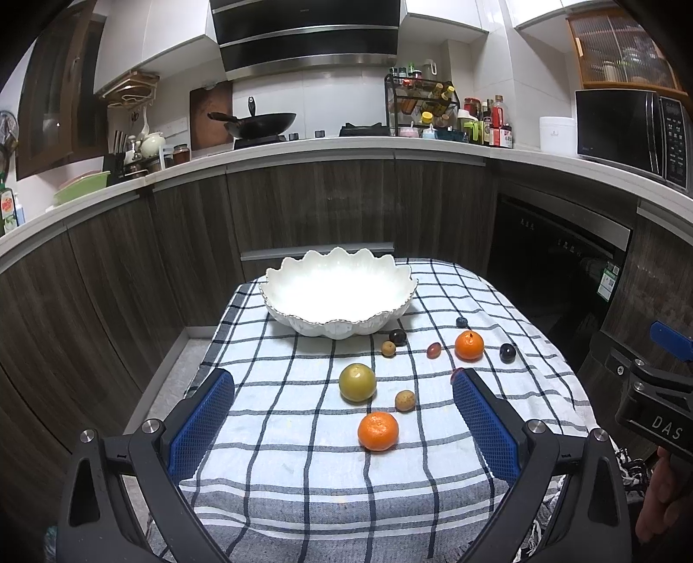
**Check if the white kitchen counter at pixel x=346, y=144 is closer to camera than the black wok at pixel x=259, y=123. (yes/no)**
yes

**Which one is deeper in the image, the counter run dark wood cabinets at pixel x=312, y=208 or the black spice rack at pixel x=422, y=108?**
The black spice rack, I'd say.

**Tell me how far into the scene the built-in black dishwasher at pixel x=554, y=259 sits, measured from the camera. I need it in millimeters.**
Somewhere near 575 mm.

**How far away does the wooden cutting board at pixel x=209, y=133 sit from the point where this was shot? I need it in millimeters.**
The wooden cutting board at pixel x=209, y=133 sits about 1145 mm away.

